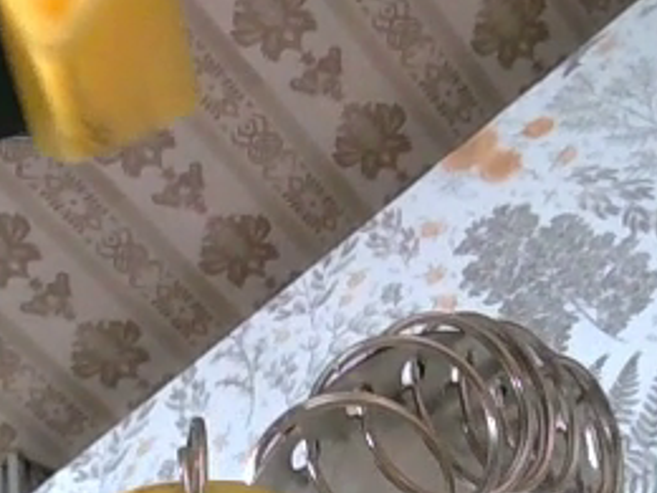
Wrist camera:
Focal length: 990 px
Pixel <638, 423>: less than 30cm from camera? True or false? false
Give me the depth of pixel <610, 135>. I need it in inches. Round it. Roughly 27in.
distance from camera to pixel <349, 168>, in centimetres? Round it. The depth is 82cm.
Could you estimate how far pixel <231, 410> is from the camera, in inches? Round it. Close to 28in.
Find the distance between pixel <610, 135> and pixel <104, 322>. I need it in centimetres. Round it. Close to 42cm.
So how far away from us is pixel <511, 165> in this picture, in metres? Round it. Approximately 0.72m.
